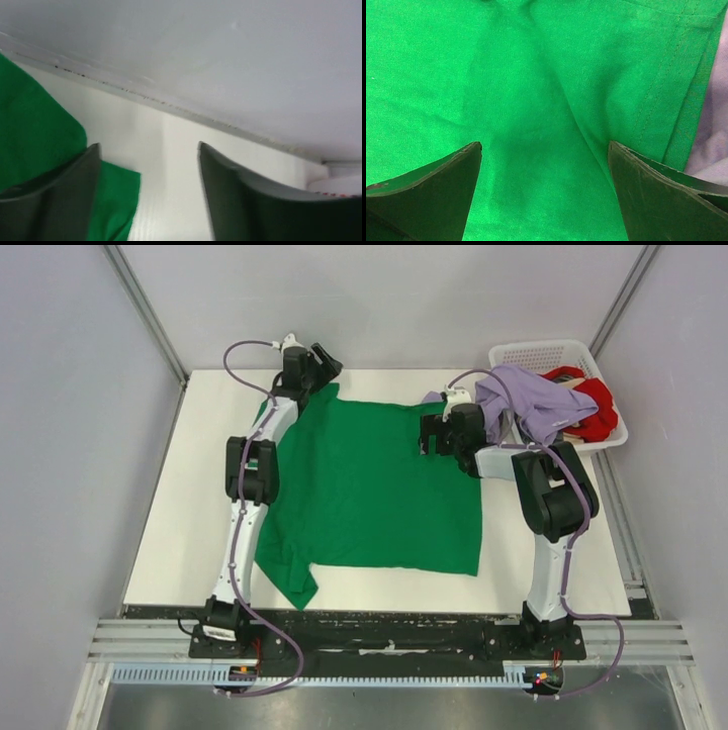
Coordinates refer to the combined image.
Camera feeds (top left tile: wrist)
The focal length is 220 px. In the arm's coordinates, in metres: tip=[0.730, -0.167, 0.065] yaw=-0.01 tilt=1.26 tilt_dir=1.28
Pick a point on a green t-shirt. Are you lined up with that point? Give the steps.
Green t-shirt: pixel (1, 125)
Going straight down, the gripper lands at: (120, 153)
Offset right in the picture ≈ -0.083 m
Offset up in the picture ≈ 0.009 m
Picture right, in the arm's axes = (cos(yaw), sin(yaw)) = (cos(-0.01), sin(-0.01)) = (1.000, -0.010)
Picture up, in the arm's axes = (-sin(yaw), cos(yaw)) = (0.010, 1.000)
Move = offset right × picture right + offset up × picture up = -0.083 × (1.000, -0.010) + 0.009 × (0.010, 1.000) = (-0.083, 0.010) m
New position = tip + move = (0.730, -0.167) + (-0.083, 0.010) = (0.647, -0.157) m
Length of the move = √((-0.083)² + 0.010²) = 0.084 m
Lined up (within 0.02 m)? 0.084 ≥ 0.02, so no
